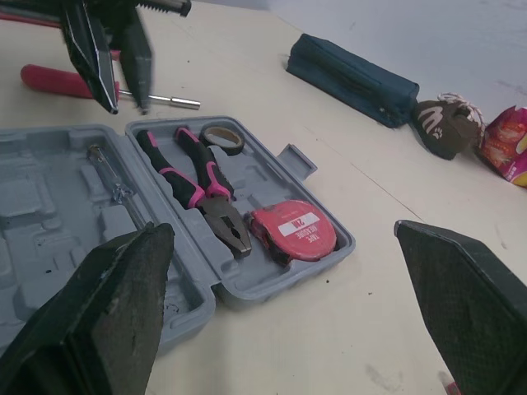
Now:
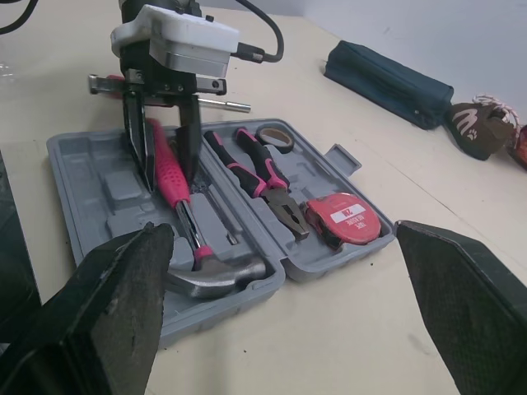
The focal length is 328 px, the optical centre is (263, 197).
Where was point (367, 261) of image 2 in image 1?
[322, 278]
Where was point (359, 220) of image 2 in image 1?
[311, 231]
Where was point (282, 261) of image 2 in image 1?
[213, 287]
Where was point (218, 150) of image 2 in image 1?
[151, 152]
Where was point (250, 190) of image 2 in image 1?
[185, 200]
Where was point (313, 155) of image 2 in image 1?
[264, 156]
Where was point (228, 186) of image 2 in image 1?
[156, 195]
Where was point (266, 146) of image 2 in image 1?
[210, 148]
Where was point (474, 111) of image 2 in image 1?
[440, 109]
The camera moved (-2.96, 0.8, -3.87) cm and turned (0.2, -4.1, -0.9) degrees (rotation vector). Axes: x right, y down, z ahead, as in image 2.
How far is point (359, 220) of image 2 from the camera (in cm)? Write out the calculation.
In image 1: (311, 231)
Lens distortion: small
With the camera's turn undone = (311, 231) rotated by (-0.2, 4.1, 0.9) degrees = (335, 234)
Disparity in x = 335 - 359 = -24 px
Pixels from centre = 335 - 263 = 72 px
Depth = (focal length × move right - pixels from centre × move ahead) / disparity = (328 × (-2.96) - 72 × (-3.87)) / (-24) = (-970.88 - (-278.64)) / (-24) = -692.24 / (-24) = 28.8 cm
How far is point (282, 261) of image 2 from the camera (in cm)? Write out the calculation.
In image 1: (213, 287)
Lens distortion: small
With the camera's turn undone = (213, 287) rotated by (-0.2, 4.1, 0.9) degrees = (235, 287)
Disparity in x = 235 - 282 = -47 px
Pixels from centre = 235 - 263 = -28 px
Depth = (focal length × move right - pixels from centre × move ahead) / disparity = (328 × (-2.96) - (-28) × (-3.87)) / (-47) = (-970.88 - 108.36) / (-47) = -1079.24 / (-47) = 23.0 cm
